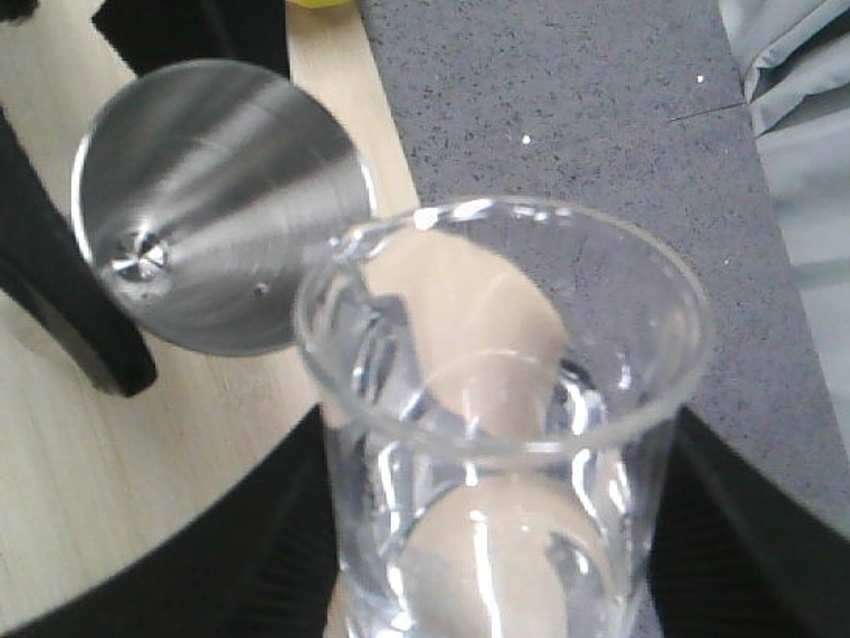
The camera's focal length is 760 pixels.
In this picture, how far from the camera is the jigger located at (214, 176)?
12.8 cm.

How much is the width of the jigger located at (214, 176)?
Around 4.3 cm across.

